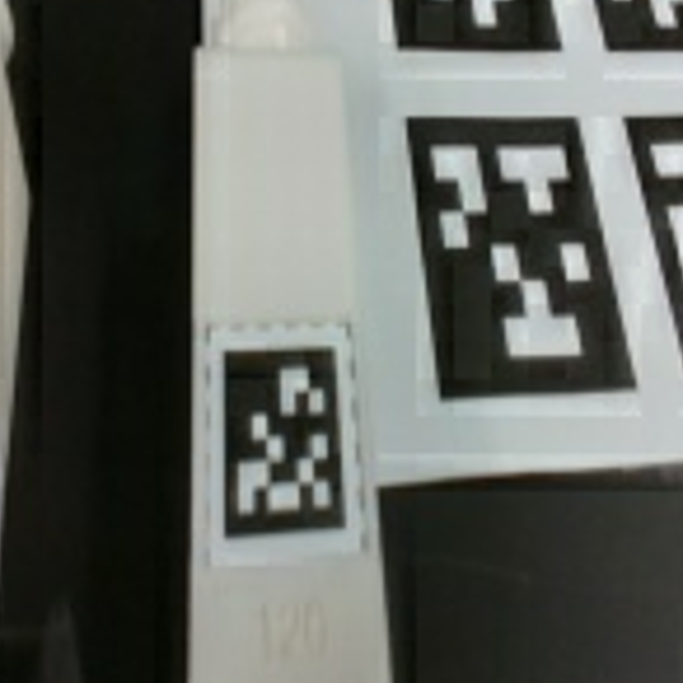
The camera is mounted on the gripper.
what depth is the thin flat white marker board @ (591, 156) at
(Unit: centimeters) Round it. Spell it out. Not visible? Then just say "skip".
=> Twenty centimetres.
